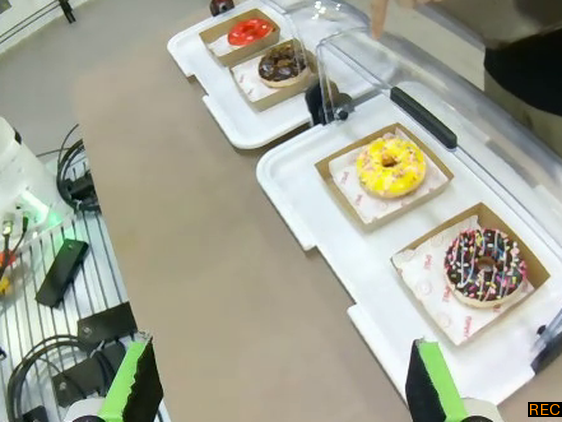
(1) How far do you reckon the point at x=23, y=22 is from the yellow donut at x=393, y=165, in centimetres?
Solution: 426.1
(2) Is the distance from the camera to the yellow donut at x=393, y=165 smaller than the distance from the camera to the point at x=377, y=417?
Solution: no
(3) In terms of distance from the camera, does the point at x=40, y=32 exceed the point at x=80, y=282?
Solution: yes
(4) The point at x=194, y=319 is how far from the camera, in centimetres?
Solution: 57.1
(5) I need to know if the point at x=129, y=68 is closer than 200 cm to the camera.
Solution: yes
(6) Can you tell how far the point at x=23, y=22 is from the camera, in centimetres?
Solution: 359.8
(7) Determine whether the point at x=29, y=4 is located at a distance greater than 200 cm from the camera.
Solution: yes
